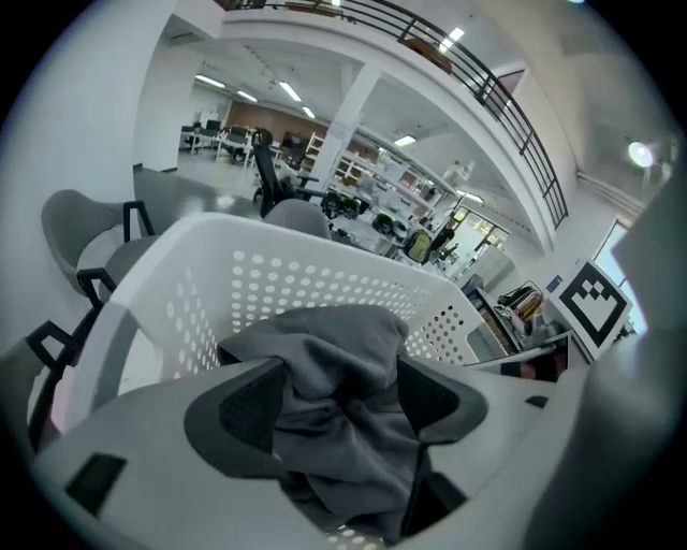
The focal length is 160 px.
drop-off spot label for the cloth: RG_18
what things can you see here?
a white basket, grey cloth, chairs, shelves, a black and white marker, a railing
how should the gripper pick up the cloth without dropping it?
pinch a thick fold and lift slowly
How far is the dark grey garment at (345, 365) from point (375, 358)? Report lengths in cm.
3.7 centimetres.
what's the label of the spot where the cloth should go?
RG_18
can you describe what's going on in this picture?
a gripper is reaching into a white plastic basket with a dark grey cloth in it, in a big open office with chairs, shelves and a railed balcony above.
